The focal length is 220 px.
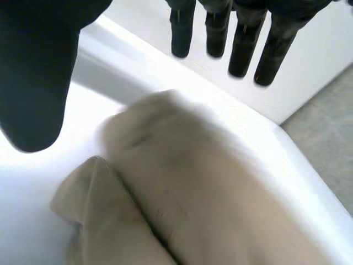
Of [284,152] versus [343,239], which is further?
[284,152]

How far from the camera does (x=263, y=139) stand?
0.62 meters

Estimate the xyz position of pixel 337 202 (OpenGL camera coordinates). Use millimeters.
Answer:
(448, -197, -591)

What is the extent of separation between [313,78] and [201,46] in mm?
422

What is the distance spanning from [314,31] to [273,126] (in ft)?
1.04

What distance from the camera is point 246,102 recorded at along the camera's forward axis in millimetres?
764

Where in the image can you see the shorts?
(209,209)

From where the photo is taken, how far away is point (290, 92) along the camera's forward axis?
0.77 m

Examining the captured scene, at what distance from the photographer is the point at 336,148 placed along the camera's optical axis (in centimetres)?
67.0

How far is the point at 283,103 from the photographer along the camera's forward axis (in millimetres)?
791

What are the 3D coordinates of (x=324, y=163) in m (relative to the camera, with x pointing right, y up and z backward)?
(0.474, -0.104, -0.678)

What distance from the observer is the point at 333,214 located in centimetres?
51.9

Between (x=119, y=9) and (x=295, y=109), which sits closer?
(x=119, y=9)

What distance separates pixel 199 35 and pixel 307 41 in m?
0.34

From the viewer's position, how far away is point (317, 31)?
635mm

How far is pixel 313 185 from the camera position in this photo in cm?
58.5

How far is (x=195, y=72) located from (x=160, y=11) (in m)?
0.20
